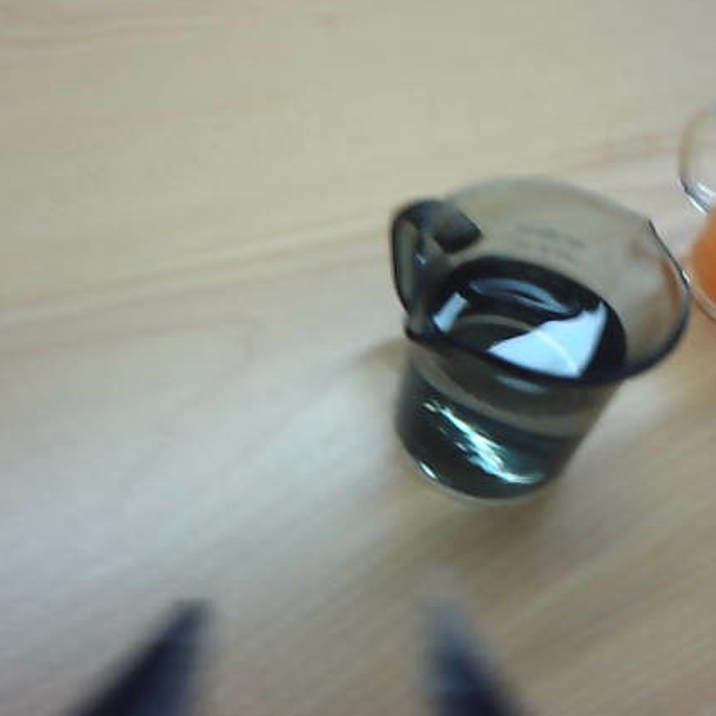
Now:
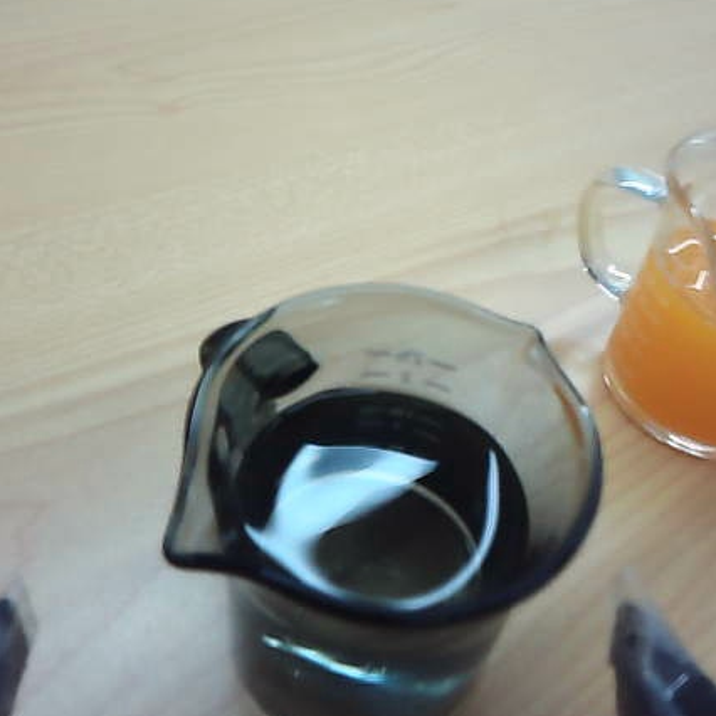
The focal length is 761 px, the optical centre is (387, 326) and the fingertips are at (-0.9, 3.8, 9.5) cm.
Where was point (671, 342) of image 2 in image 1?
out of view
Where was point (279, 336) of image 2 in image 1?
[460, 212]
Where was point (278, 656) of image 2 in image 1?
[432, 418]
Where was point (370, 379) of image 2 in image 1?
[517, 249]
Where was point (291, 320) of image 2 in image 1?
[472, 200]
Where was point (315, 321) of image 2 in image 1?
[487, 203]
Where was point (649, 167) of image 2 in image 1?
out of view
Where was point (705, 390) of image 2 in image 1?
out of view
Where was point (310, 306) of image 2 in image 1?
[485, 191]
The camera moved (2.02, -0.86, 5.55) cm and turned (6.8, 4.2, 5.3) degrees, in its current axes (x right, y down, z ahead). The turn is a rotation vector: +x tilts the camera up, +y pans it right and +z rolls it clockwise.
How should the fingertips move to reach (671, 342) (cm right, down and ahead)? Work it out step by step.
In image 1: out of view, so can't triangulate
Depth ≈ 17.5 cm
Right of the camera = (x - centre x) * depth / focal length = (671 - 387) * 17.5 / 761 = 6.5 cm
Down from the camera = (y - centre y) * depth / focal length = (342 - 326) * 17.5 / 761 = 0.4 cm
Offset = (right, down, depth) - fingertips = (6.5, 0.4, 17.5) - (-0.9, 3.8, 9.5) = (7.4, -3.4, 8.0) cm
Between the fingers? no
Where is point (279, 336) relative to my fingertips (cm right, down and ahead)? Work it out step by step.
In image 1: (460, 212)
Lens distortion: small
With the camera's turn undone = (460, 212) rotated by (-6.8, -4.2, -5.3) degrees = (397, 300)
Shift in x = 397 - 279 = 118 px
Pixels from centre = 397 - 387 = 10 px
Depth = (focal length * move right - pixels from centre * move ahead) / shift = (761 * 2.02 - 10 * 5.55) / 118 = (1537.22 - 55.5) / 118 = 1481.72 / 118 = 12.6 cm
Right of the camera = (x - centre x) * depth / focal length = (279 - 387) * 12.6 / 761 = -1.8 cm
Down from the camera = (y - centre y) * depth / focal length = (336 - 326) * 12.6 / 761 = 0.2 cm
Offset = (right, down, depth) - fingertips = (-1.8, 0.2, 12.6) - (-0.9, 3.8, 9.5) = (-0.9, -3.6, 3.1) cm
Between the fingers? no
